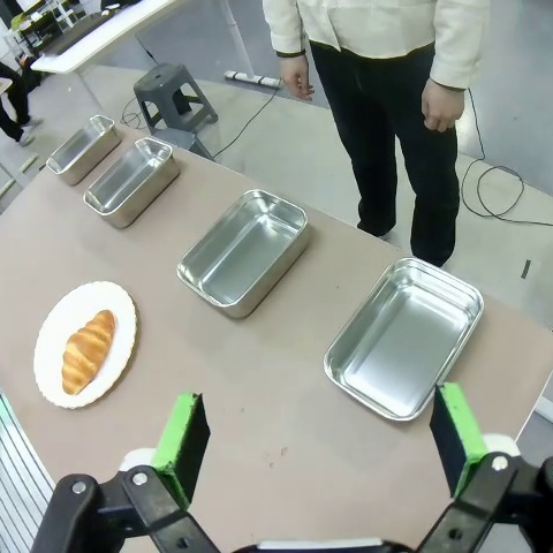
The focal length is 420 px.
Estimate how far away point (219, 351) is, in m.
0.562
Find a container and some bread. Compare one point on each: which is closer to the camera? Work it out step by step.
Container: pixel (398, 346), depth ≈ 50.9 cm
Bread: pixel (88, 346), depth ≈ 56.9 cm
Comparison: 50.9 < 56.9
Closer: container
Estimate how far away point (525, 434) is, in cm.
114.0
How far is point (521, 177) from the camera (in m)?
1.649
